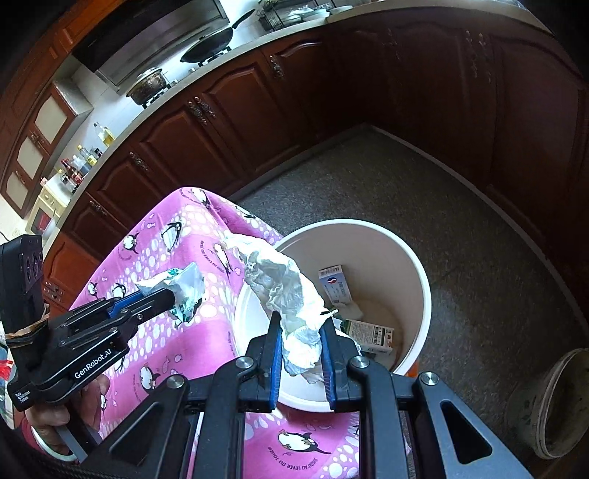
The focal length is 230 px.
viewer distance to the crumpled white tissue wad located at 291,291:
4.3 inches.
point 440,203 depth estimate:
30.5 inches.
point 140,122 range from camera:
29.8 inches.
camera range to point 195,356:
8.2 inches.
point 335,232 depth from viewpoint:
13.7 inches.
